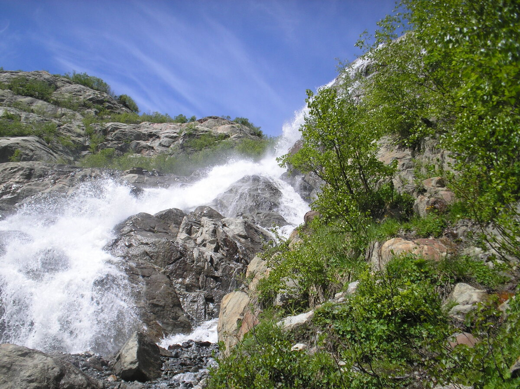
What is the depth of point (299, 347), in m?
5.391
